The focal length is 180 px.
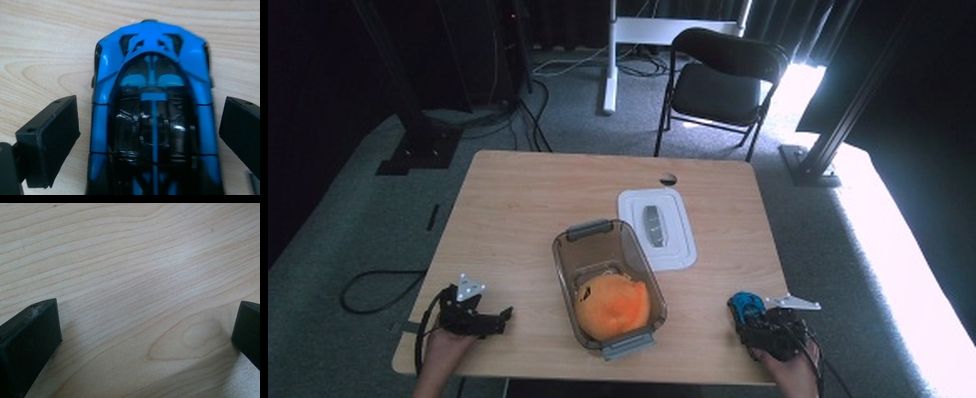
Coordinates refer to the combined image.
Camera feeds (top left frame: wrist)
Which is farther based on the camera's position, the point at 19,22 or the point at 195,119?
the point at 19,22

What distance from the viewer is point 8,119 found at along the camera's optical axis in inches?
4.76

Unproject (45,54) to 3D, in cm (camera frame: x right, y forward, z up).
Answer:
(-6.5, 13.6, 3.4)

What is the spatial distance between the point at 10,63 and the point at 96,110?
0.331ft

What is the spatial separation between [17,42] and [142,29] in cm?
10.9

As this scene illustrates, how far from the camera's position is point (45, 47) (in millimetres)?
138

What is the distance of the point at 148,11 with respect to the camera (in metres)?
0.14

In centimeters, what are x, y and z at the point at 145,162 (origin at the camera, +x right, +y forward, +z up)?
(0.6, 6.9, -2.5)

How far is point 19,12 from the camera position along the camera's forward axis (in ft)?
0.50

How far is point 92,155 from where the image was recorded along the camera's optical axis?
7.3cm

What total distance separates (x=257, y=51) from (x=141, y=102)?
104 millimetres

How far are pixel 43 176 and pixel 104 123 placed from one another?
0.03 metres

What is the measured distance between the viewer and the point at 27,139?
2.41 inches

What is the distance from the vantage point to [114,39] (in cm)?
9.1

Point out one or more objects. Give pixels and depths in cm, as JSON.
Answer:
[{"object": "blue toy car", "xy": [150, 101], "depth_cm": 7.6}]

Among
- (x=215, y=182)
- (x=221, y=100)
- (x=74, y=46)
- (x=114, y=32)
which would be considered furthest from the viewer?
(x=74, y=46)

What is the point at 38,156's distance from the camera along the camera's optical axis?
0.207 feet
